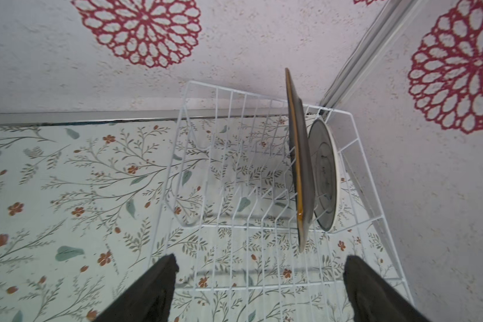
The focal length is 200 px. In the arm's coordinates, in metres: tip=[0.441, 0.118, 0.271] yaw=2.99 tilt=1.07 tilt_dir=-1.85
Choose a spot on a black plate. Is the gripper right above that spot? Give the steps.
Black plate: pixel (302, 167)
Going straight down, the gripper lands at: (224, 287)
Error right in the picture ≈ 0.051 m
Error up in the picture ≈ 0.084 m
Picture right, in the arm's axes = (cos(yaw), sin(yaw)) = (cos(2.99), sin(2.99)) = (-0.989, 0.151)
Picture up, in the arm's axes = (-sin(yaw), cos(yaw)) = (-0.151, -0.989)
Move = error right × picture right + error up × picture up = 0.051 × (-0.989, 0.151) + 0.084 × (-0.151, -0.989) = (-0.063, -0.075) m
New position = tip + move = (0.441, 0.118) + (-0.063, -0.075) = (0.378, 0.043) m
Length of the move = √((-0.063)² + (-0.075)²) = 0.098 m
Lined up (within 0.02 m)? 0.098 ≥ 0.02, so no
